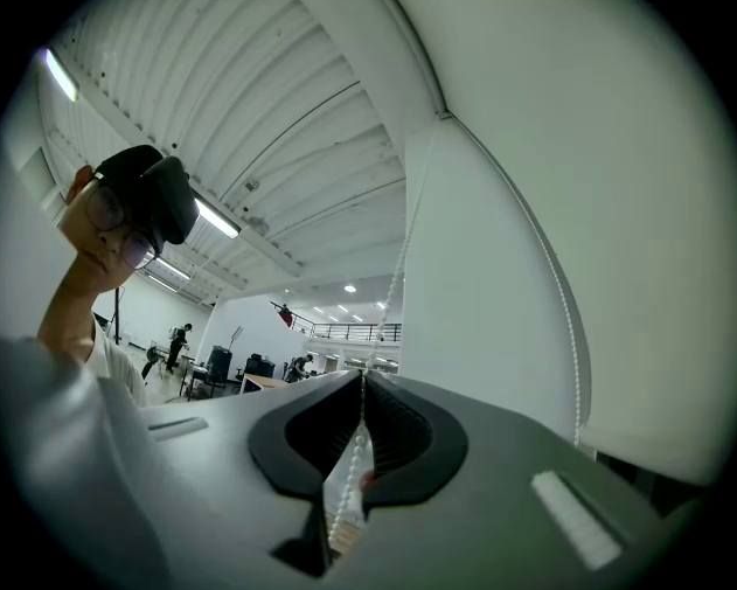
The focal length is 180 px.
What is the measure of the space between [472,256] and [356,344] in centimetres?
445.4

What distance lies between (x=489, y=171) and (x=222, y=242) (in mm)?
2916

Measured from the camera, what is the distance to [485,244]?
21.4 cm

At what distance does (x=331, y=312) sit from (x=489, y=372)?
4.36 m

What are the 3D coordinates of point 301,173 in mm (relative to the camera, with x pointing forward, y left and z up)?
(1143, 512, 934)

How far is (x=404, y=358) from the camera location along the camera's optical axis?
0.20 meters

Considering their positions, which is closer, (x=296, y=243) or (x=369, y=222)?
(x=369, y=222)

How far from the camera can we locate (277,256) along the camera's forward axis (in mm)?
2043

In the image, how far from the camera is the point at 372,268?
180.3cm

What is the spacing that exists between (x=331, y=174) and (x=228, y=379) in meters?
4.76

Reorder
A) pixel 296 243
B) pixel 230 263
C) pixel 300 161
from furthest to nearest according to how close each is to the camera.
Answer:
pixel 230 263 → pixel 296 243 → pixel 300 161

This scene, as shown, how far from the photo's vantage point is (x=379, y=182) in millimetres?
1166

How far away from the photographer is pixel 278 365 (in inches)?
166.29

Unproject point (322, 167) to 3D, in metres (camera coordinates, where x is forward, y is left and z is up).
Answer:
(1.096, 0.333, 0.931)

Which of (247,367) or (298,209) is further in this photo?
(247,367)

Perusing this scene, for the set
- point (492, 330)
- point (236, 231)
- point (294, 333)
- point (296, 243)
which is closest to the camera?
point (492, 330)

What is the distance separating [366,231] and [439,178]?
1366 mm

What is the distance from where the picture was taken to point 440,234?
0.848 feet

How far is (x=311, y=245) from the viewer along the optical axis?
1.93 m

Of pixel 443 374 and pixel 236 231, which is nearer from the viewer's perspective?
pixel 443 374

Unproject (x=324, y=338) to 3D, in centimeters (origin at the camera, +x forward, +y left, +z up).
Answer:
(455.4, 118.2, -115.6)

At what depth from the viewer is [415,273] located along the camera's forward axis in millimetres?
250

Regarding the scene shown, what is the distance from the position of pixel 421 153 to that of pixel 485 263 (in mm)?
417
